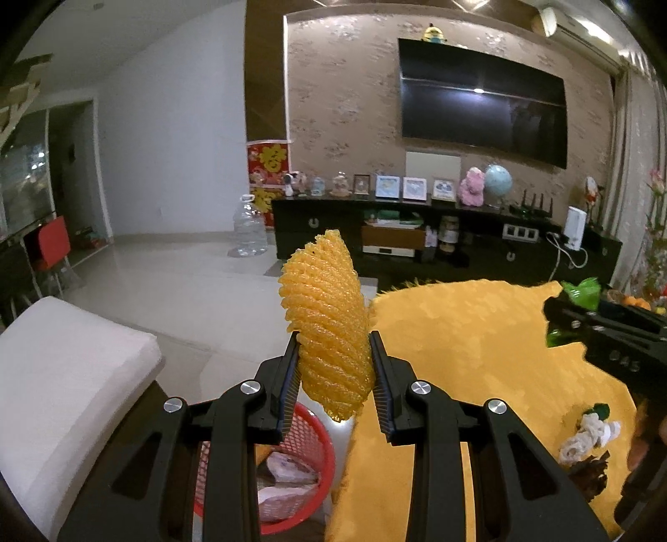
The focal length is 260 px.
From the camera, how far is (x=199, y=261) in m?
1.756

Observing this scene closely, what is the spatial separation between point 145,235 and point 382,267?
8.490 feet

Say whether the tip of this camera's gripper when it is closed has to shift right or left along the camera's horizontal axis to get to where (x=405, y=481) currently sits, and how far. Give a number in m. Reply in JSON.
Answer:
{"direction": "right", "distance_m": 0.081}

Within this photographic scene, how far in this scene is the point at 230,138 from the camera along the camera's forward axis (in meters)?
1.670

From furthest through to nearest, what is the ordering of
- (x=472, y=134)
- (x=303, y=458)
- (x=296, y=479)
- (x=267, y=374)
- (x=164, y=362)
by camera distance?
(x=472, y=134), (x=164, y=362), (x=303, y=458), (x=296, y=479), (x=267, y=374)

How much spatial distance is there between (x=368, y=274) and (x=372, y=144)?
2.790ft

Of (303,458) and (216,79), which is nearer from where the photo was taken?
(303,458)

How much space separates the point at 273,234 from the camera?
1.956m

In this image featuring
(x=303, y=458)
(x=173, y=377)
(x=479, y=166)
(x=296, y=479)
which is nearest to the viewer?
(x=296, y=479)

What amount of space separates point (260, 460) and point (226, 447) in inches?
14.66

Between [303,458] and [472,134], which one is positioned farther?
[472,134]

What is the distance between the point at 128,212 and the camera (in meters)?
2.251

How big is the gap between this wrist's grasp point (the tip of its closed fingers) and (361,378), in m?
0.039

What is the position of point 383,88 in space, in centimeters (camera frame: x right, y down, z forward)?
(31.9, -120.8, 130.5)

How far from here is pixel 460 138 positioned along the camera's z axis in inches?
49.29

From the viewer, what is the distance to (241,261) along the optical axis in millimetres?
1715

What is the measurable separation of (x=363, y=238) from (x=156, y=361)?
119.4cm

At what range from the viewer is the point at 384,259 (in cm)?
141.4

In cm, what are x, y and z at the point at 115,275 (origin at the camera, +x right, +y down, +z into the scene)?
(-188.7, -1.5, 163.7)

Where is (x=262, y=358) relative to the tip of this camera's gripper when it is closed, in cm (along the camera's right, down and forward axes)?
(-27.3, 27.4, 79.2)

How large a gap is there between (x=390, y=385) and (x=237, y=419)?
5.0cm

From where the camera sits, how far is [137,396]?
1.161 feet

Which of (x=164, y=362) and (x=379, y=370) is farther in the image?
(x=164, y=362)

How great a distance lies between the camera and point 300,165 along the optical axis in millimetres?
1671

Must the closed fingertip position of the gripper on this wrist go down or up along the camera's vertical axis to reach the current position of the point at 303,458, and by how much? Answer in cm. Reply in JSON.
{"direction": "down", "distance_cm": 25.8}

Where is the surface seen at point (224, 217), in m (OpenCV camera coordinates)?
(-0.926, -0.510, 2.017)

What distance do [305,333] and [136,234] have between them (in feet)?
10.786
